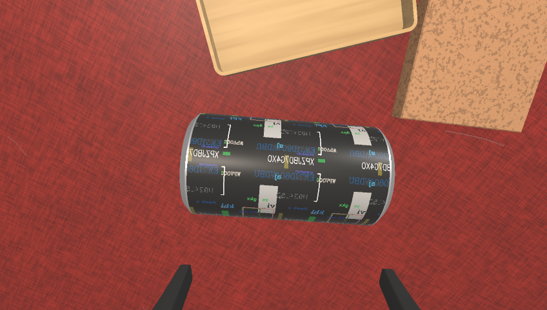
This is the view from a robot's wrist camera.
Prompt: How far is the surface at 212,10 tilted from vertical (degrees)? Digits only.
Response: 90

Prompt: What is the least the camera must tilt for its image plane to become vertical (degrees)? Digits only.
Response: 75

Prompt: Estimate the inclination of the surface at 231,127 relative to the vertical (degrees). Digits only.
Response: 31

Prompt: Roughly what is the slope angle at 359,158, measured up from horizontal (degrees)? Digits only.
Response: 35

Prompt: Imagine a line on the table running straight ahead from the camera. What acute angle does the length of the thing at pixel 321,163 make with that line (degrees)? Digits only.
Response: 81

